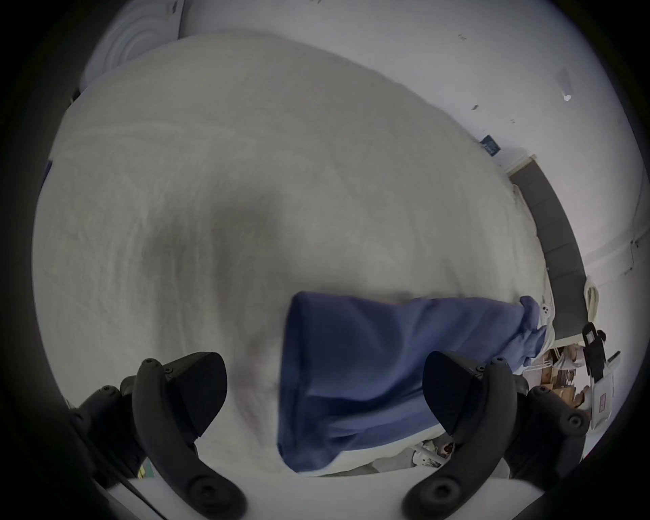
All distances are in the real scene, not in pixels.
How distant is the spot at <303, 406> from the spot at <376, 408>? -> 65 millimetres
How distant is the spot at <408, 132> from the spot at <398, 393>? -> 416 millimetres
How distant is the spot at <337, 208> from the spot at <447, 345>? -> 186 millimetres
